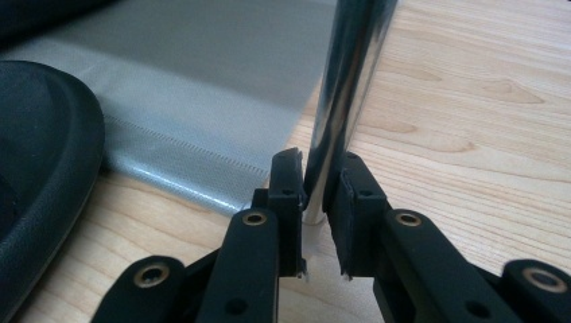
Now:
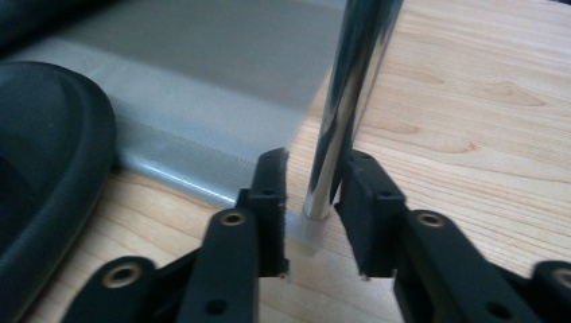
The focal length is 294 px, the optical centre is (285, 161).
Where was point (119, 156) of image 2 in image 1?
[108, 158]
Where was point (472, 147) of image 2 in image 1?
[470, 146]
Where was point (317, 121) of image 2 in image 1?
[312, 121]
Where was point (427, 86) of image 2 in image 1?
[425, 84]
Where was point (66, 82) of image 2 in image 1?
[53, 82]
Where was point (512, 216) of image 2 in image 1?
[512, 216]
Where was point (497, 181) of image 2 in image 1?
[496, 181]
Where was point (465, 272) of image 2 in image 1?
on the gripper
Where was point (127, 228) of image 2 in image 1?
[116, 233]
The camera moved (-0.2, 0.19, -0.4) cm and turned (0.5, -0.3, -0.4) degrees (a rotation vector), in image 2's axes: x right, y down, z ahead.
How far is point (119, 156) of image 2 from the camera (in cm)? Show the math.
Match in image 1: (108, 158)
Lens distortion: small
Without the rotation = (108, 158) rotated by (-0.5, 0.3, 0.4) degrees = (110, 159)
Parallax in x = 110 - 119 = -9 px, too small to triangulate
Estimated depth ≈ 15.2 cm
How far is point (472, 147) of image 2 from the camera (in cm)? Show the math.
Match in image 1: (470, 146)
Lens distortion: small
Without the rotation = (470, 146) rotated by (-0.5, 0.3, 0.4) degrees = (472, 150)
Parallax in y = 150 - 147 = 3 px, too small to triangulate
Estimated depth ≈ 17.5 cm
